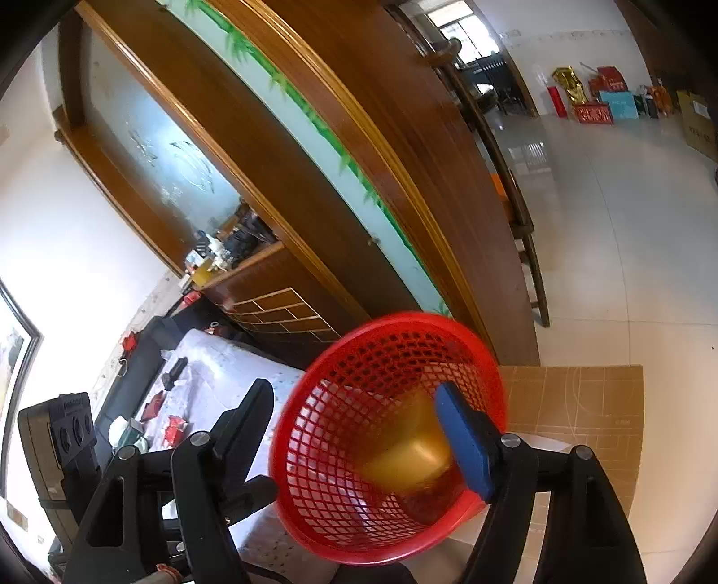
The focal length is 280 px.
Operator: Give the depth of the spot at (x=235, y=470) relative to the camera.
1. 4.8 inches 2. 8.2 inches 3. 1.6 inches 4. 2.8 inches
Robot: 4
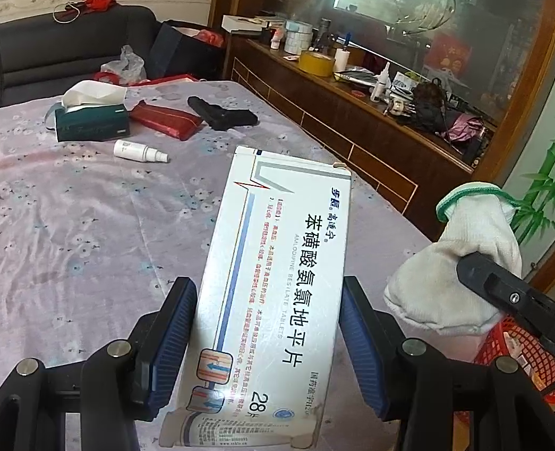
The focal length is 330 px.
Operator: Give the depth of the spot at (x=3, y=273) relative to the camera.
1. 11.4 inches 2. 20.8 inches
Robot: 1
